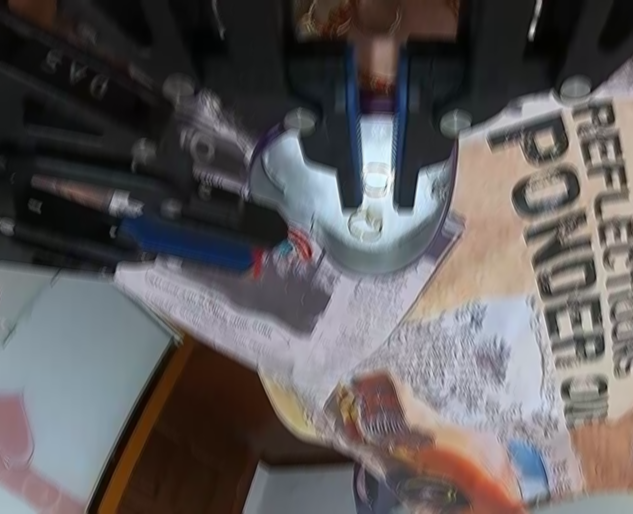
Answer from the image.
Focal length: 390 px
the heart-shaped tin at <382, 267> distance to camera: 21.3 cm
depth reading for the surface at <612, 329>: 21.2 cm
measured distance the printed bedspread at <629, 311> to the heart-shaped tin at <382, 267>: 17.6 cm
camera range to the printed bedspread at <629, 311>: 20.0 cm
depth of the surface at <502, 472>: 48.9 cm
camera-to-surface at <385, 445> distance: 50.8 cm
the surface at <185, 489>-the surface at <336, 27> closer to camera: the surface at <336, 27>
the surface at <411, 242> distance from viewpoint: 20.4 cm
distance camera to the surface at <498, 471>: 48.1 cm
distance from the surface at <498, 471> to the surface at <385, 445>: 18.6 cm
